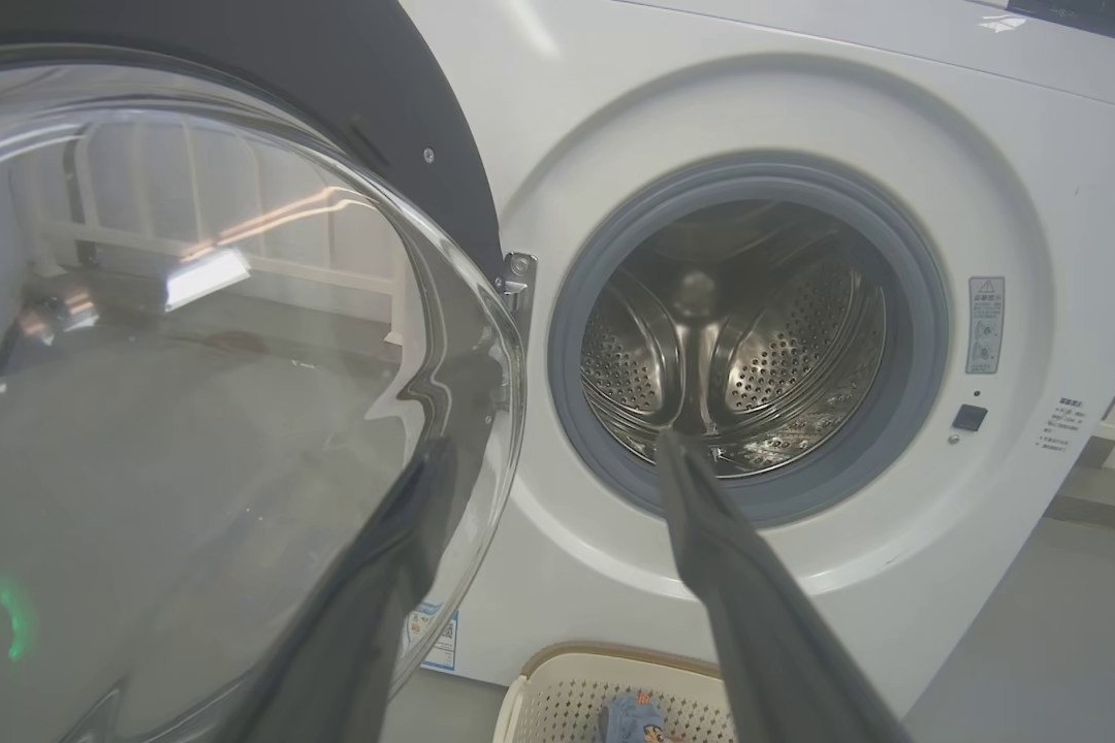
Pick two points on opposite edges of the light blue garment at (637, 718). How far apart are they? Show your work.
Physical size: about 6.0 cm
Edges: (600, 718), (662, 718)
Size in the image = 662 - 600 = 62 px
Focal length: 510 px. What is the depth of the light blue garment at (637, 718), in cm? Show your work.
Depth = focal length * physical size / size in the image = 510 * 6.0 / 62 = 49.4 cm
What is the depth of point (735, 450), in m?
0.49
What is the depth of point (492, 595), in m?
0.53
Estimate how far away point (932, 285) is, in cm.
37.3
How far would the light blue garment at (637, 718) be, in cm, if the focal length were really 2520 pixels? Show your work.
Depth = focal length * physical size / size in the image = 2520 * 6.0 / 62 = 243.9 cm
